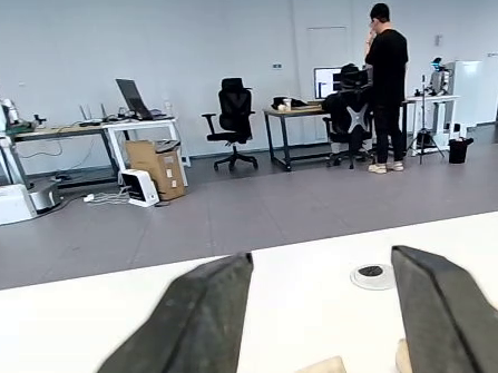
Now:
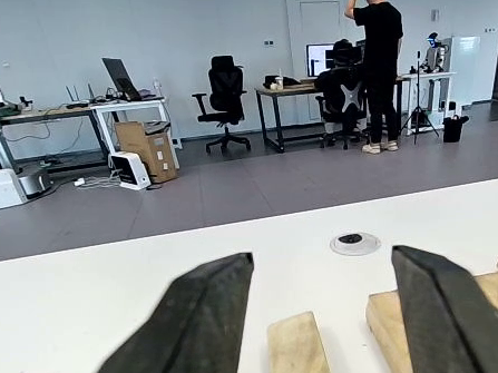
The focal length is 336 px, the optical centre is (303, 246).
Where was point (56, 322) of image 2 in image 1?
[76, 359]
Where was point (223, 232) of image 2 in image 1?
hidden
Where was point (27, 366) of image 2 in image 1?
out of view
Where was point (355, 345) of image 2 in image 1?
out of view
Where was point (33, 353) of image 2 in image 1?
out of view
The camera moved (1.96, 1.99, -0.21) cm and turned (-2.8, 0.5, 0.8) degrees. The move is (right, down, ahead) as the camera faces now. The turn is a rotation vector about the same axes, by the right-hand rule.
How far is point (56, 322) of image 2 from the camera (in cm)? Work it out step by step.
In image 1: (76, 359)
Lens distortion: small
With the camera's turn undone = (76, 359) rotated by (2.8, -0.5, -0.8) degrees = (77, 345)
Parallax in y = 345 - 322 = 23 px
Pixels from centre = 345 - 246 = 99 px
Depth = (focal length · move down - pixels from centre · move ahead) / parallax = (336 · 1.99 - 99 · (-0.21)) / 23 = (668.64 - (-20.79)) / 23 = 689.43 / 23 = 30.0 cm
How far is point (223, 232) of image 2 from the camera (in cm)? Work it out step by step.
In image 1: hidden, so can't triangulate
Depth ≈ 43.4 cm
